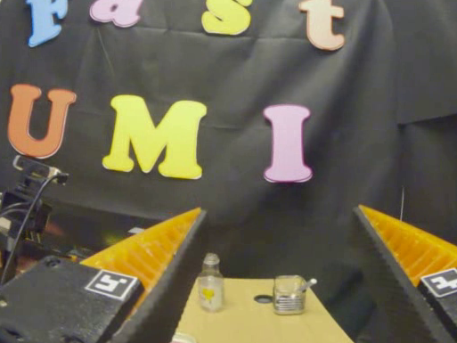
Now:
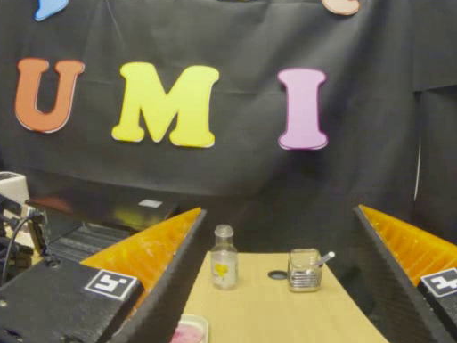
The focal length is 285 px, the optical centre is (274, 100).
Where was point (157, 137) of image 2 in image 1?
[146, 168]
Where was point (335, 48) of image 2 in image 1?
[320, 83]
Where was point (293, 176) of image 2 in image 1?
[278, 206]
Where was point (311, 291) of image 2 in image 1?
[296, 314]
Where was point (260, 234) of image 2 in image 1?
[245, 261]
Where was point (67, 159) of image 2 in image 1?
[58, 185]
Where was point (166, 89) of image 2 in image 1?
[155, 122]
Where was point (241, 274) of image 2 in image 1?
[228, 298]
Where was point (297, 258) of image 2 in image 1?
[281, 284]
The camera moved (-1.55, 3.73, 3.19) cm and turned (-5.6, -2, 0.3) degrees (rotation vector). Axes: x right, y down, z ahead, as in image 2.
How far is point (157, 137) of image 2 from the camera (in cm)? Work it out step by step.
In image 1: (146, 168)
Lens distortion: too large to triangulate
Depth ≈ 84.6 cm
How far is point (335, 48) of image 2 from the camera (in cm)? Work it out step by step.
In image 1: (320, 83)
Lens distortion: too large to triangulate
Depth ≈ 98.1 cm
